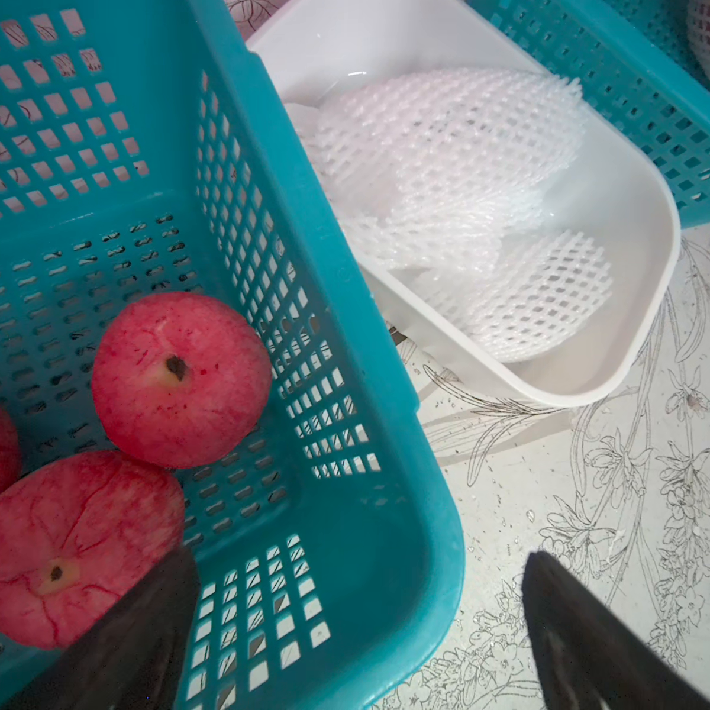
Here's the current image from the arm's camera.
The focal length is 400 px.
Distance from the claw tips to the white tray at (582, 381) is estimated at 15.7 cm.
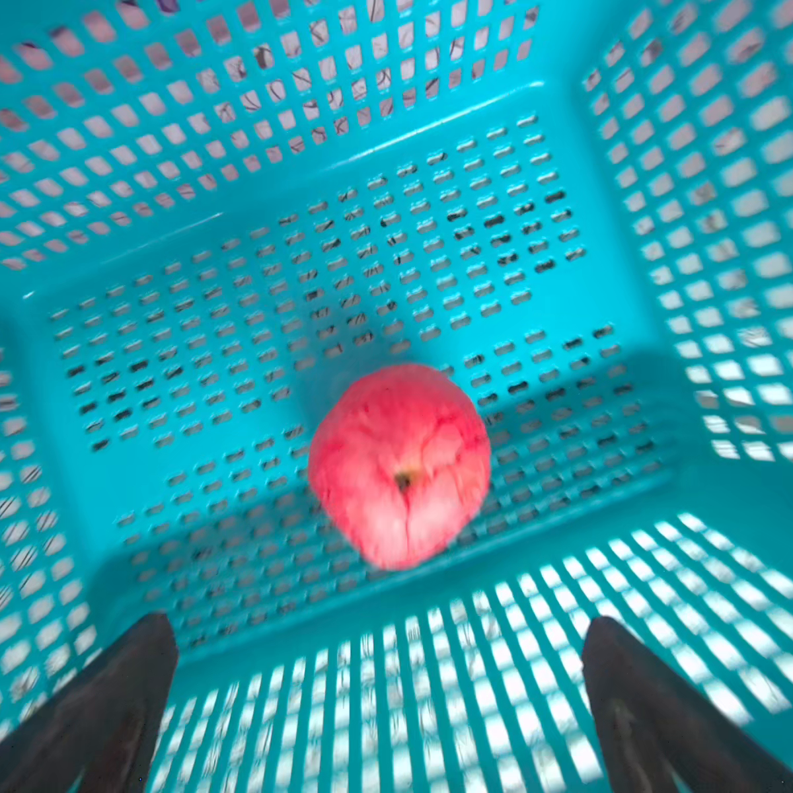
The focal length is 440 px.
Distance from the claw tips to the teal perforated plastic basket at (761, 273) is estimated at 16.7 cm.
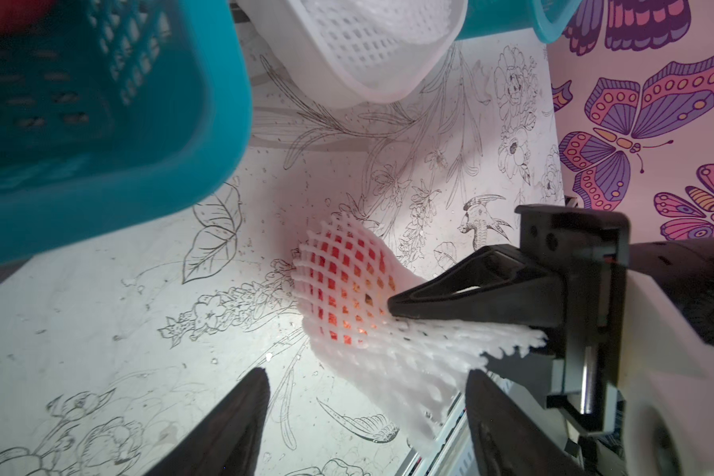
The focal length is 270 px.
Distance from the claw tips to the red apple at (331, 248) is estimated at 9.2 cm.
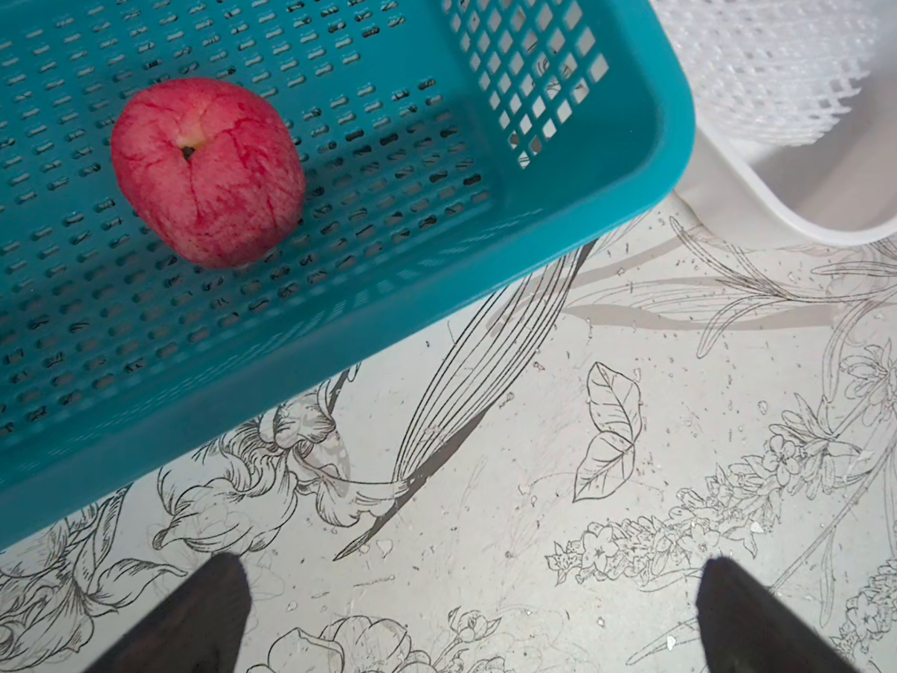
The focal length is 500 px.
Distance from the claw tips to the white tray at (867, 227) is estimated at 22.3 cm.
